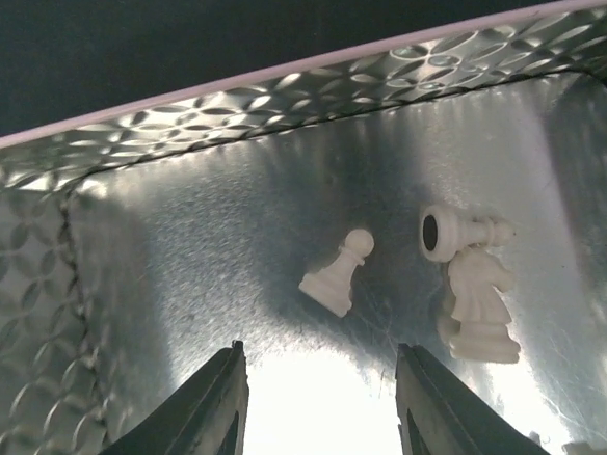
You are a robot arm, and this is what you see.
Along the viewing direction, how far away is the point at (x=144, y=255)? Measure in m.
0.132 m
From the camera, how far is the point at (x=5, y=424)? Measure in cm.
10.0 cm
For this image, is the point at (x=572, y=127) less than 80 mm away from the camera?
No
